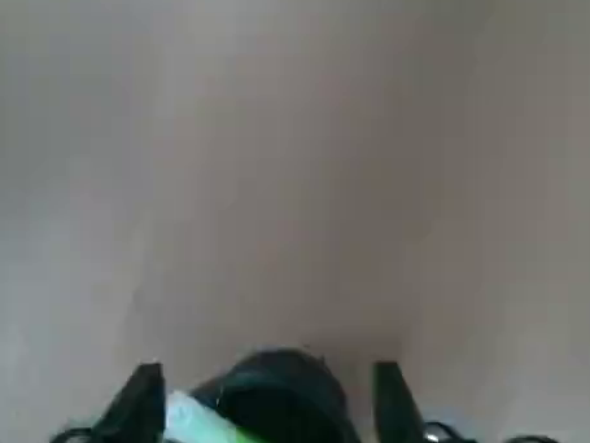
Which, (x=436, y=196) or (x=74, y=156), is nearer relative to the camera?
(x=436, y=196)

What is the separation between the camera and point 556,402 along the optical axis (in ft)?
0.933

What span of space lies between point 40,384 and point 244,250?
14.7 centimetres

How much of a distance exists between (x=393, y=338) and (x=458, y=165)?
11.3cm

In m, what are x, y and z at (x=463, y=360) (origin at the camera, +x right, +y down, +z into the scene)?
(0.097, 0.080, 0.291)

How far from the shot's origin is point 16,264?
31.9 centimetres

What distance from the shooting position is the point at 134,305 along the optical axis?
12.20 inches

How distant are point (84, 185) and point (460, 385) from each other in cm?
26.1

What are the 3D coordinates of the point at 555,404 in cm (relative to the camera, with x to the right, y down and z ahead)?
(14.7, 10.4, 28.4)

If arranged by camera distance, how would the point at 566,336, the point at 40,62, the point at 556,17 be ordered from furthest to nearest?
the point at 40,62
the point at 556,17
the point at 566,336

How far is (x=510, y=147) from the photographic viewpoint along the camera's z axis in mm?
306

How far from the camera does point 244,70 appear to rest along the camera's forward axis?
0.327 meters

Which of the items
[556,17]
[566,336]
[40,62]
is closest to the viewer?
[566,336]

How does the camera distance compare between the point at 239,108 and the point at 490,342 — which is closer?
the point at 490,342

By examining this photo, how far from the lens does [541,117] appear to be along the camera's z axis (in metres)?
0.308

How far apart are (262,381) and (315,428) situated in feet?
0.119

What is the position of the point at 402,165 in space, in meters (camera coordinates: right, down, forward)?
(0.067, -0.035, 0.310)

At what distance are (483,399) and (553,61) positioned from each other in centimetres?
21.3

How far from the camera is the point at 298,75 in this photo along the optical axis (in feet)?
1.061

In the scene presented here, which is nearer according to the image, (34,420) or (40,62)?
(34,420)

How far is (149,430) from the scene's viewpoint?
0.446 ft

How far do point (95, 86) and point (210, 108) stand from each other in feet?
0.266

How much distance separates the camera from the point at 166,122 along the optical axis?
32.6 centimetres
